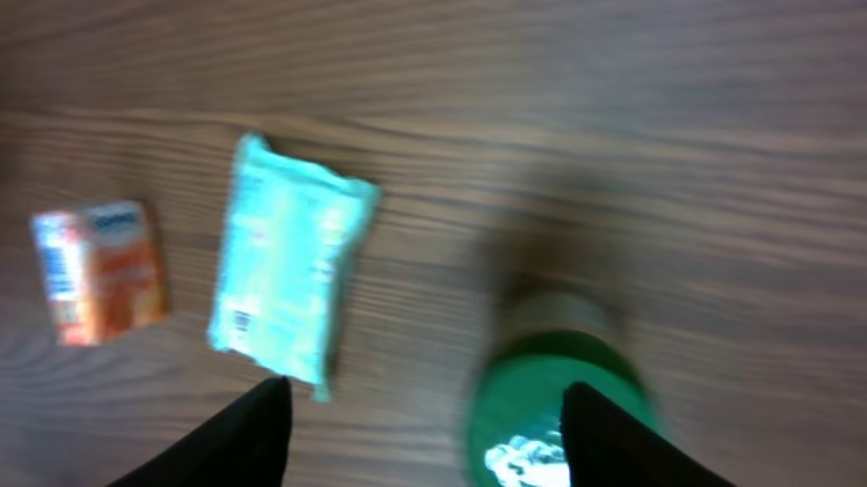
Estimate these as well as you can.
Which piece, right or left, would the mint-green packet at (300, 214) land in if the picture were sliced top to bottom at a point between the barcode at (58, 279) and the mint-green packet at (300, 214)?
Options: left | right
right
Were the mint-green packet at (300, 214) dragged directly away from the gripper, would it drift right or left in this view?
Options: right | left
left
